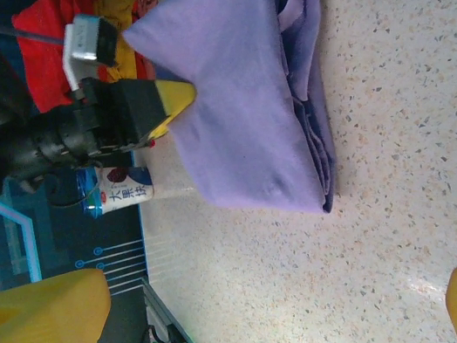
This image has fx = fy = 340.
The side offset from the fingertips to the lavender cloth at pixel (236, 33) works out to 2.9 cm to the left.
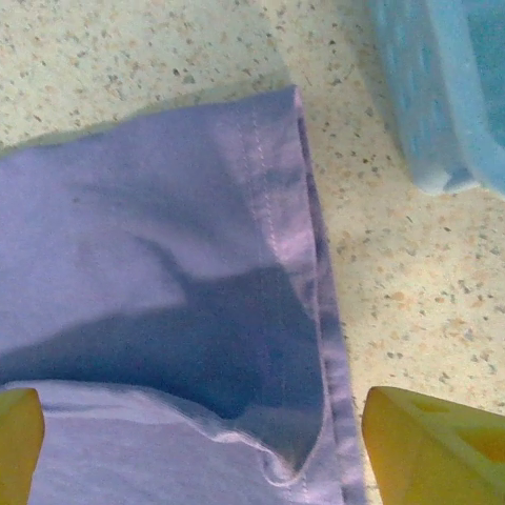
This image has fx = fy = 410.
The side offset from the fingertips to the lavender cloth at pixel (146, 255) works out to 2.3 cm to the left.
